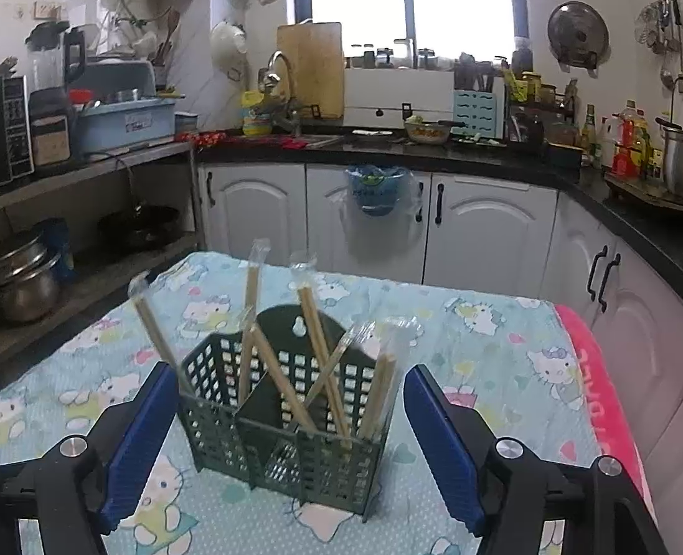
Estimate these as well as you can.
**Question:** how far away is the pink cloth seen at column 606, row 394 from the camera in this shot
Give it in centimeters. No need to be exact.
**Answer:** 40

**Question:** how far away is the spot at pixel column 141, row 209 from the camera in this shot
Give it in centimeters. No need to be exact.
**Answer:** 132

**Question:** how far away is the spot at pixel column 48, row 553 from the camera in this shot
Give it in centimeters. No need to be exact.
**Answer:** 4

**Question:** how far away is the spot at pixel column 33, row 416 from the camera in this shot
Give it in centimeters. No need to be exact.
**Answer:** 33

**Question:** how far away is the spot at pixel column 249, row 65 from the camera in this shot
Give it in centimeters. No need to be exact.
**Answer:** 163

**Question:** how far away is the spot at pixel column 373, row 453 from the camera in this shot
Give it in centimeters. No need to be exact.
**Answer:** 25

